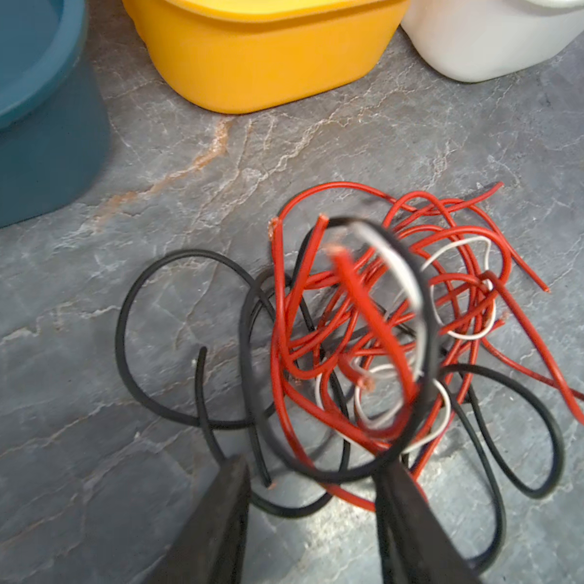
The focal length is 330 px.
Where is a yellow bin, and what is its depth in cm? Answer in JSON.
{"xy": [246, 55], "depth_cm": 14.1}
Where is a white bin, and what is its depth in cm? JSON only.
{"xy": [479, 39], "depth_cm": 19.5}
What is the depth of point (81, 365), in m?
0.14
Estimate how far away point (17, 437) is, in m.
0.13
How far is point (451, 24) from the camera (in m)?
0.20
